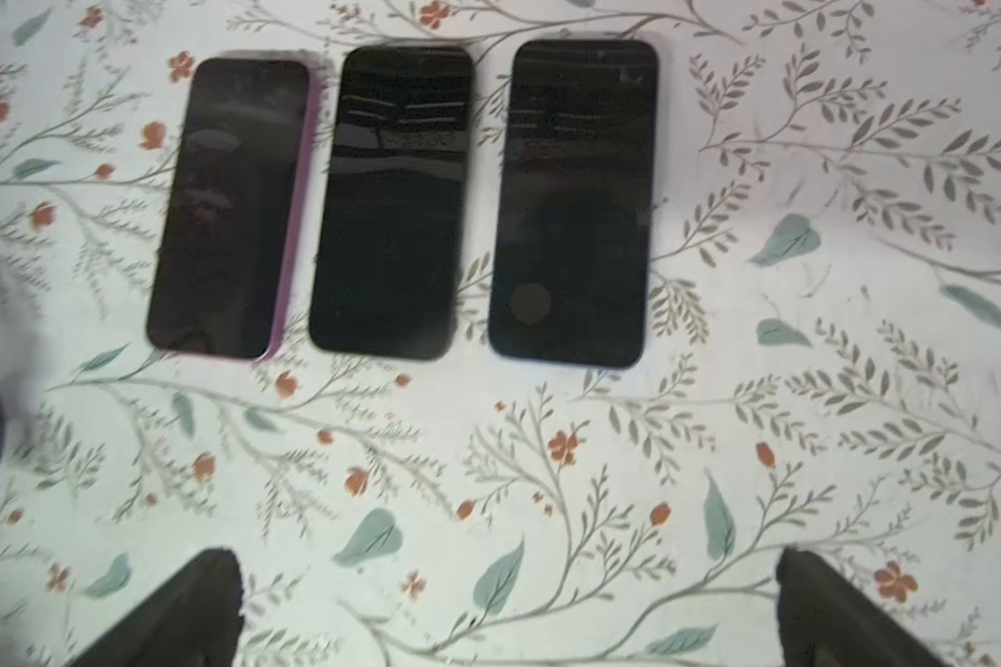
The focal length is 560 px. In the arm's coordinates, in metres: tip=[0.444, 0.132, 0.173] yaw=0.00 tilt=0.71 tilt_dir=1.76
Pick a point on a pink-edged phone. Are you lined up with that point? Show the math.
Pink-edged phone: at (225, 261)
Going straight down, the gripper lands at: (561, 470)
Offset right in the image ≈ -0.164 m
Offset up in the image ≈ 0.092 m
Image right, in the arm's axes = (cos(yaw), sin(yaw)) = (cos(0.00), sin(0.00)) = (1.000, 0.000)
Image up, in the arm's axes = (-sin(yaw), cos(yaw)) = (0.000, 1.000)
Move = offset right × image right + offset up × image up = -0.164 × (1.000, 0.000) + 0.092 × (0.000, 1.000) = (-0.164, 0.092) m
Target = tip + move = (0.444, 0.132) + (-0.164, 0.092) = (0.280, 0.224) m
Distance to move = √((-0.164)² + 0.092²) = 0.188 m
Lined up (within 0.02 m)? 0.188 ≥ 0.02, so no
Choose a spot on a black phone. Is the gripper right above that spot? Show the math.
Black phone: at (396, 171)
Going straight down, the gripper lands at: (561, 470)
Offset right in the image ≈ -0.076 m
Offset up in the image ≈ 0.132 m
Image right, in the arm's axes = (cos(yaw), sin(yaw)) = (cos(0.00), sin(0.00)) = (1.000, 0.000)
Image up, in the arm's axes = (-sin(yaw), cos(yaw)) = (0.000, 1.000)
Move = offset right × image right + offset up × image up = -0.076 × (1.000, 0.000) + 0.132 × (0.000, 1.000) = (-0.076, 0.132) m
Target = tip + move = (0.444, 0.132) + (-0.076, 0.132) = (0.368, 0.264) m
Distance to move = √((-0.076)² + 0.132²) = 0.152 m
Lined up (within 0.02 m)? 0.152 ≥ 0.02, so no
